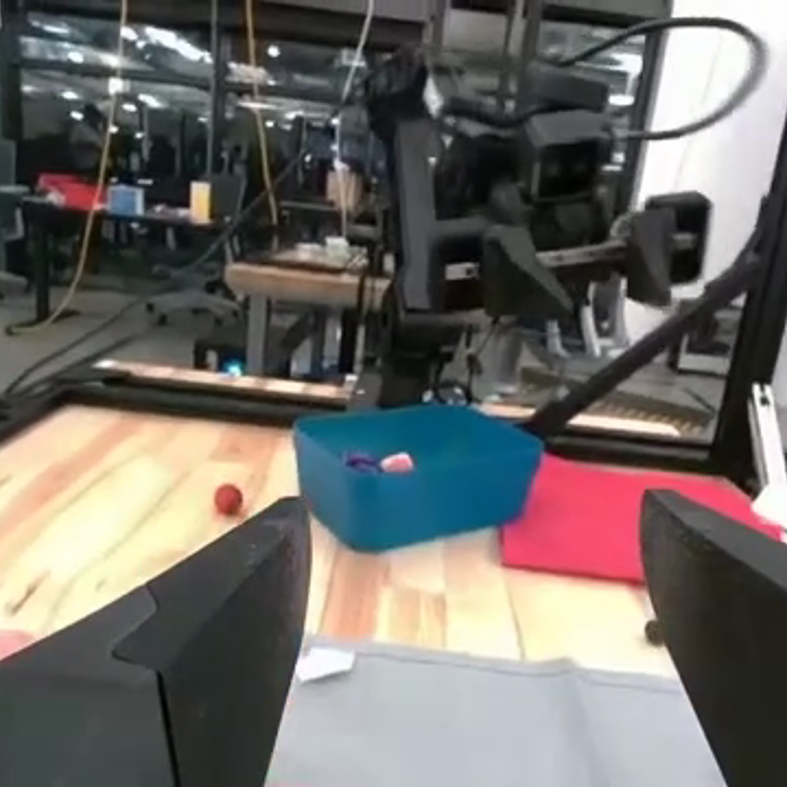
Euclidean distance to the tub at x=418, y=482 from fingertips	42.4 cm
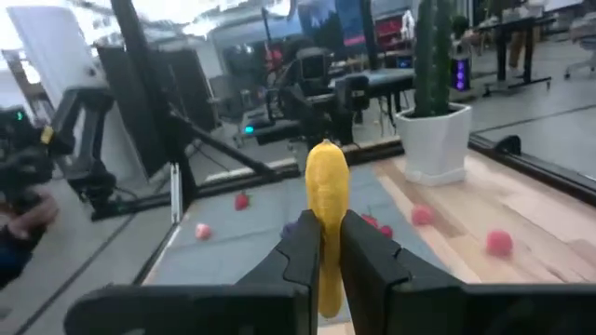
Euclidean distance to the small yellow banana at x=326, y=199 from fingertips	1.5 cm
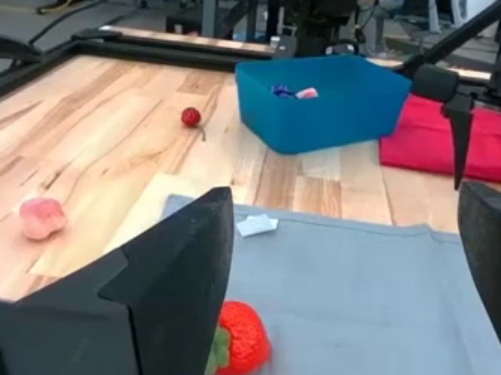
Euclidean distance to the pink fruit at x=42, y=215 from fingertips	31.5 cm
